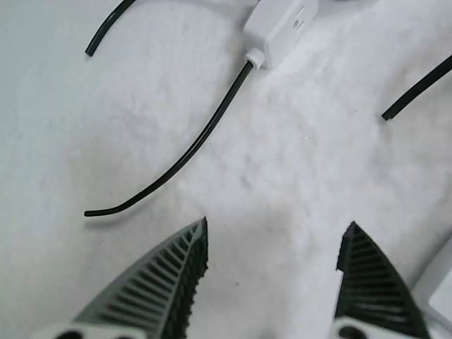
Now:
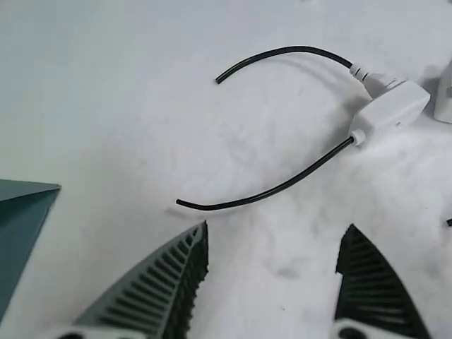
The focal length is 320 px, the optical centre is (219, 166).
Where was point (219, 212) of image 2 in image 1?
[140, 205]
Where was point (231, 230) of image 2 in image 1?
[158, 220]
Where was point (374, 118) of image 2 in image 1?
[264, 27]
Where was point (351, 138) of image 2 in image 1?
[248, 62]
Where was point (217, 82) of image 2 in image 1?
[89, 54]
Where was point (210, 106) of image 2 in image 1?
[91, 86]
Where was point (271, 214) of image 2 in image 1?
[195, 184]
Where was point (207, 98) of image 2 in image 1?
[84, 79]
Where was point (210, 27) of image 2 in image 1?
out of view
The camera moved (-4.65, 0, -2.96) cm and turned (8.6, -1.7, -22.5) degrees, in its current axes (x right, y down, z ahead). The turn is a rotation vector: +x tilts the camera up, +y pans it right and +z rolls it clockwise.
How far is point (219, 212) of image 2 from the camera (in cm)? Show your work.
Same point in image 1: (140, 205)
Lens distortion: small
With the camera's turn undone = (140, 205) rotated by (-8.6, 1.7, 22.5) degrees = (130, 221)
Parallax in x = 130 - 219 = -89 px
Pixels from centre = 130 - 219 = -89 px
Depth = (focal length * move right - pixels from centre * move ahead) / parallax = (320 * (-4.65) - (-89) * (-2.96)) / (-89) = (-1488 - 263.44) / (-89) = -1751.44 / (-89) = 19.7 cm
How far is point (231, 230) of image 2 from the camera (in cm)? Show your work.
Same point in image 1: (158, 220)
Lens distortion: small
With the camera's turn undone = (158, 220) rotated by (-8.6, 1.7, 22.5) degrees = (140, 242)
Parallax in x = 140 - 231 = -91 px
Pixels from centre = 140 - 219 = -79 px
Depth = (focal length * move right - pixels from centre * move ahead) / parallax = (320 * (-4.65) - (-79) * (-2.96)) / (-91) = (-1488 - 233.84) / (-91) = -1721.84 / (-91) = 18.9 cm
